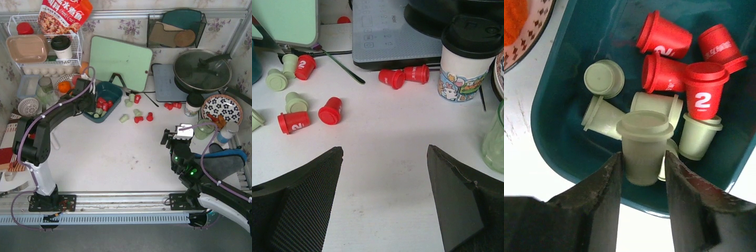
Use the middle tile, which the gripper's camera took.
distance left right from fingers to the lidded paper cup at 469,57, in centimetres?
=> right: 12.2 centimetres
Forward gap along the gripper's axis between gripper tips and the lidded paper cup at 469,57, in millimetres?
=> about 173 millimetres
